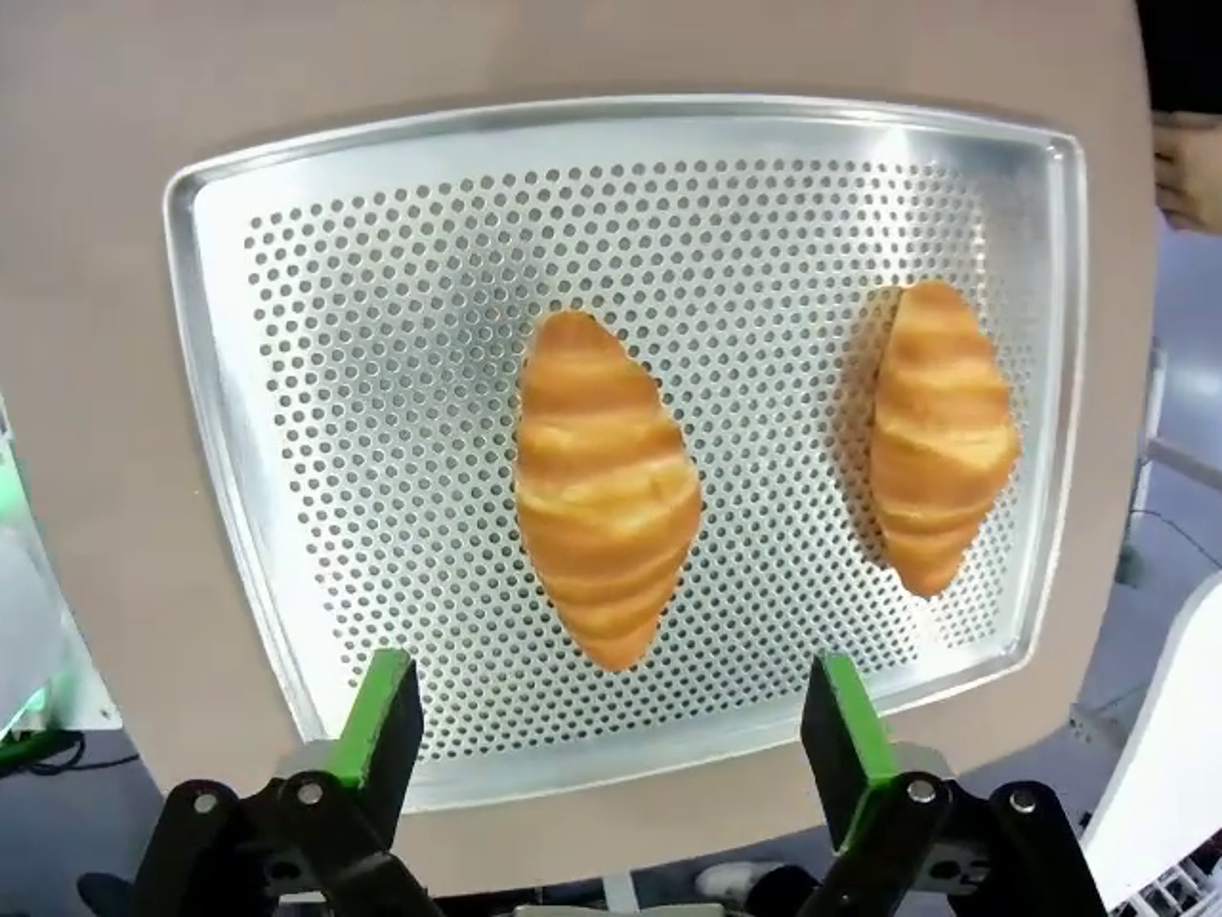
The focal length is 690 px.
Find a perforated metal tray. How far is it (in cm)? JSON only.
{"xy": [367, 272], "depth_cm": 23.9}
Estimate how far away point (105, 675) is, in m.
0.271
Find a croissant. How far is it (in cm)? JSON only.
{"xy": [604, 472], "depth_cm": 23.3}
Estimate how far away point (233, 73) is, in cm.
20.2
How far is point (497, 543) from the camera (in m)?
0.282
